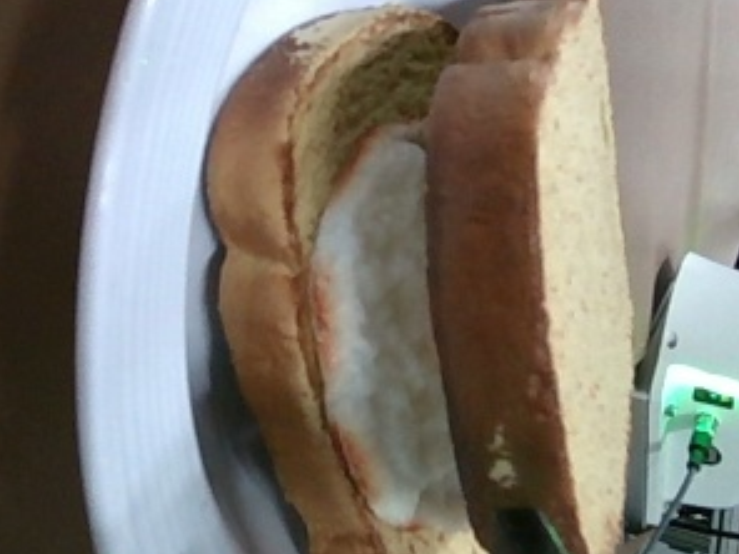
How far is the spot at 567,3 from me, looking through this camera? 20 cm
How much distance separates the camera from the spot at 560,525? 17 cm
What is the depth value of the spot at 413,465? 20 cm
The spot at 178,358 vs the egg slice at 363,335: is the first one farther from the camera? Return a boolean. false
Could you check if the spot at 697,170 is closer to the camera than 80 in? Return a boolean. true
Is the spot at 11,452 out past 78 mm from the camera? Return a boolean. true
